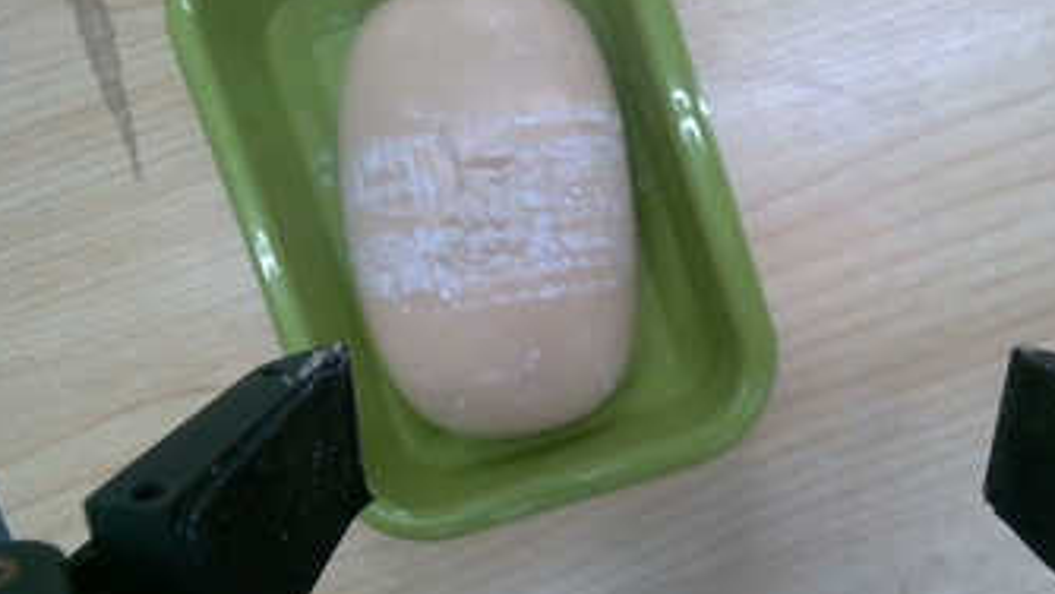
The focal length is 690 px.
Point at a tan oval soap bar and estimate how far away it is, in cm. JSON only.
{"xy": [484, 150], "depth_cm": 12.6}
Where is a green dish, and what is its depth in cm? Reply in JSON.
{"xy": [260, 36], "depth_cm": 14.6}
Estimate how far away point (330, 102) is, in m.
0.155
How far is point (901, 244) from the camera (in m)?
0.161
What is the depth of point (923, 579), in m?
0.168
